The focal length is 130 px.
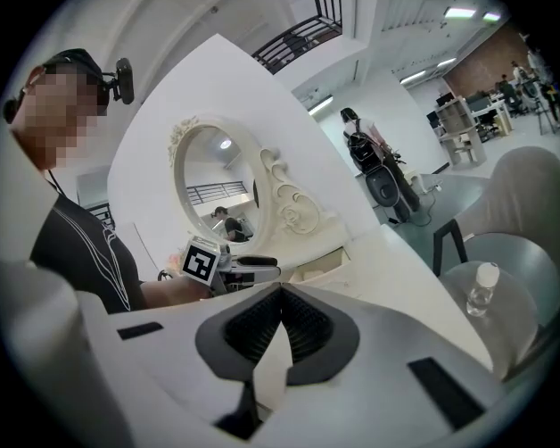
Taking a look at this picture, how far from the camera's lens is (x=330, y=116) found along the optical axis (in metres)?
2.38

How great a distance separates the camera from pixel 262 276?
0.27 m

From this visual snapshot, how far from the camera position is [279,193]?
43.3cm

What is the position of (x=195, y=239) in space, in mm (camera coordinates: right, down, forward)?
(-162, 31, 235)

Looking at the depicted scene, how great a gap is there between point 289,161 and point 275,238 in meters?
0.28

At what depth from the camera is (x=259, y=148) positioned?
0.42 meters

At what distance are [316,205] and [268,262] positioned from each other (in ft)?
0.73

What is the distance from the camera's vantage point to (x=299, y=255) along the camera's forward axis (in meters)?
0.38

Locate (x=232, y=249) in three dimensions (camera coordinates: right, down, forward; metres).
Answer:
(-0.218, 0.117, 0.594)

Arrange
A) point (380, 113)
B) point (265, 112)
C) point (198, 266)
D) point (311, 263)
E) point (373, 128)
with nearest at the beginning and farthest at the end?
1. point (198, 266)
2. point (311, 263)
3. point (265, 112)
4. point (373, 128)
5. point (380, 113)

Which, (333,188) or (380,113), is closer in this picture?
(333,188)

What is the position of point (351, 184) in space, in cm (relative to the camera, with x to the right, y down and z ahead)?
(22.9, -12.6, 39.0)

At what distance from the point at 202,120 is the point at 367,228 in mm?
764

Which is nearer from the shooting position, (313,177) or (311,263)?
(311,263)

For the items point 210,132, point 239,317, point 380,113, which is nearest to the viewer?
point 239,317

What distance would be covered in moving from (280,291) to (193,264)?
19.3 centimetres

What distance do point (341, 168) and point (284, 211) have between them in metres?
0.24

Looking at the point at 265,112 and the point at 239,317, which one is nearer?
the point at 239,317

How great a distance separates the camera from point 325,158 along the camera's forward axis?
1.292 ft

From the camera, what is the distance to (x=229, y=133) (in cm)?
41.6

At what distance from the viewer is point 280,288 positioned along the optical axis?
0.10 metres

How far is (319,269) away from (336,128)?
3226 millimetres

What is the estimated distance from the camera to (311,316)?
0.07 metres
